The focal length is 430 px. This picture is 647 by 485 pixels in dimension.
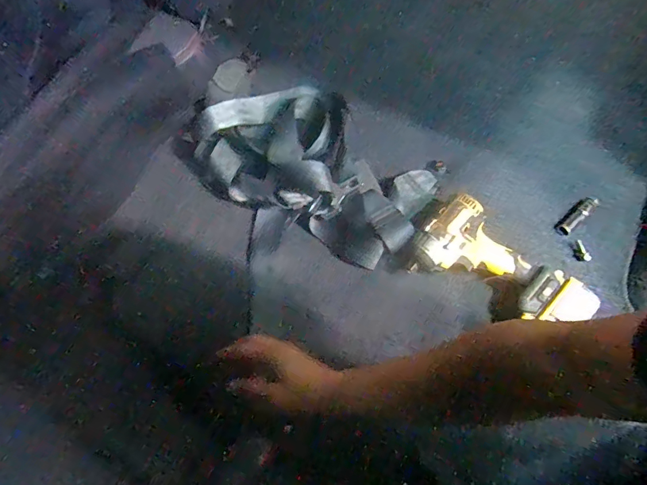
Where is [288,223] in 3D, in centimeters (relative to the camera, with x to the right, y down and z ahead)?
(-5.5, -2.9, 66.5)

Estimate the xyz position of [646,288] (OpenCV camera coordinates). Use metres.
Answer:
(0.457, 0.065, 0.608)

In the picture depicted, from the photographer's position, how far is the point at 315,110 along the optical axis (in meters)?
0.71

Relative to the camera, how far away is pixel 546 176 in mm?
705

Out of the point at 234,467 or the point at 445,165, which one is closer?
the point at 234,467

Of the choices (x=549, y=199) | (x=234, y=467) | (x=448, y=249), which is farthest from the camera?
(x=549, y=199)

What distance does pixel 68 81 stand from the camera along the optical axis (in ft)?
1.88

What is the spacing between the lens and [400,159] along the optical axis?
0.70 meters

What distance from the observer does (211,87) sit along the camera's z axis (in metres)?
0.72

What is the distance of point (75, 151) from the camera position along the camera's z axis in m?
0.59

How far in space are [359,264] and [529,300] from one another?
0.775 ft

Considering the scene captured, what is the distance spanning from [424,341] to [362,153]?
0.31 meters

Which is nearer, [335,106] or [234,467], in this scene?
[234,467]

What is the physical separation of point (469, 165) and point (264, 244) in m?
0.36

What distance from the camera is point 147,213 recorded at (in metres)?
0.63

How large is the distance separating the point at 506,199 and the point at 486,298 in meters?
0.18

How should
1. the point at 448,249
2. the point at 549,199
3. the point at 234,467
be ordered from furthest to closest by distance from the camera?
the point at 549,199 > the point at 448,249 > the point at 234,467

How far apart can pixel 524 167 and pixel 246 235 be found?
470mm

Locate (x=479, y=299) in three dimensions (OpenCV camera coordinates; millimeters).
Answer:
(229, 83, 630)

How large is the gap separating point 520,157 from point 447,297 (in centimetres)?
28.5

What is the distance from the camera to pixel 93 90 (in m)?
0.59

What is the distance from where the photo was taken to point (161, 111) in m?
0.65

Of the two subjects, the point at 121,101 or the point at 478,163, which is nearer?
the point at 121,101
